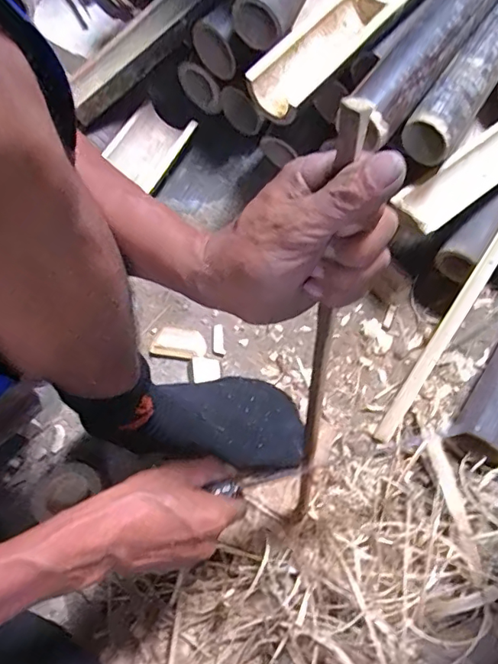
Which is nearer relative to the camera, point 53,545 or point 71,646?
point 53,545

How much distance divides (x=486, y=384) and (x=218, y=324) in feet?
1.11

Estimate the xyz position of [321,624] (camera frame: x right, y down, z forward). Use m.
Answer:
(0.070, 0.279, 0.451)

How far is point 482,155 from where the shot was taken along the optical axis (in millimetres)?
601

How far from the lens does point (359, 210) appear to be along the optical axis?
263mm

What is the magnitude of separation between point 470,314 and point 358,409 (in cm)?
21.0

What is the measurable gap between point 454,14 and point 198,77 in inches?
14.24

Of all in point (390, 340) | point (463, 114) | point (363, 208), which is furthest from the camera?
point (390, 340)

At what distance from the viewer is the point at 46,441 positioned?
0.61m

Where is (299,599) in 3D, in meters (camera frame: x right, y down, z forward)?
(0.050, 0.265, 0.473)

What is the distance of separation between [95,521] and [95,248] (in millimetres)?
191

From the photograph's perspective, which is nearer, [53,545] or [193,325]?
[53,545]

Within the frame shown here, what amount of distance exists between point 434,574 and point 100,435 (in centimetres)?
37.3

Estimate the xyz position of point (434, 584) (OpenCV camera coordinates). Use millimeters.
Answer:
(189, 258, 472)

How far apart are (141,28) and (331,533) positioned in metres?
0.73

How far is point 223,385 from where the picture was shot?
0.56 m

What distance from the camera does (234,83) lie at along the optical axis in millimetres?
715

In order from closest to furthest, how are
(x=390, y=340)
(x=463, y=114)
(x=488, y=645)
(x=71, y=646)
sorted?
1. (x=488, y=645)
2. (x=71, y=646)
3. (x=463, y=114)
4. (x=390, y=340)

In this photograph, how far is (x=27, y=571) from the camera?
0.33 meters

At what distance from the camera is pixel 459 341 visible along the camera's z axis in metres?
0.64

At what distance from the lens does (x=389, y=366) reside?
2.079 ft

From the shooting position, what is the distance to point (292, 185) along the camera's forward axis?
0.936 feet

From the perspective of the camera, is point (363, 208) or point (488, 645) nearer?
point (363, 208)
